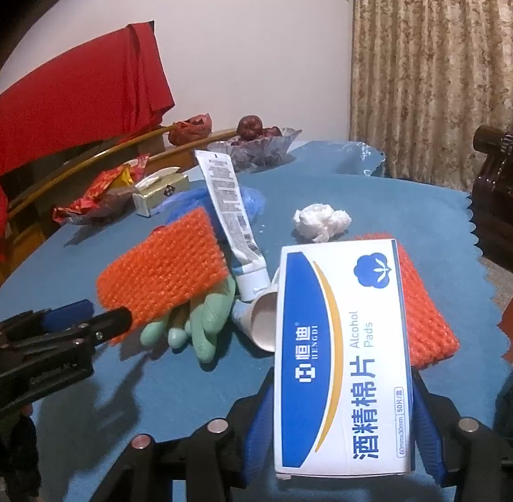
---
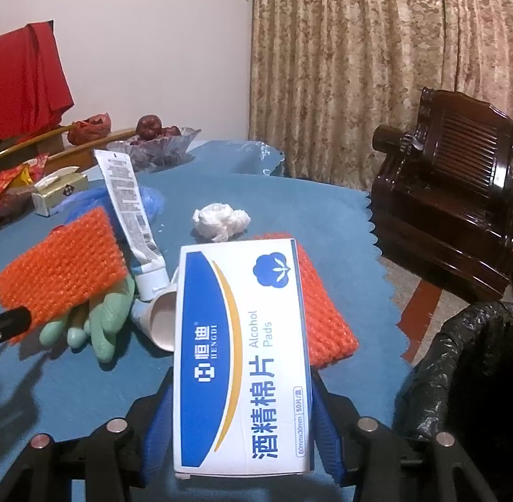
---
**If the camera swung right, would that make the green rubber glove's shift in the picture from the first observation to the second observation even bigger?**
yes

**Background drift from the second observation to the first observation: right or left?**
right

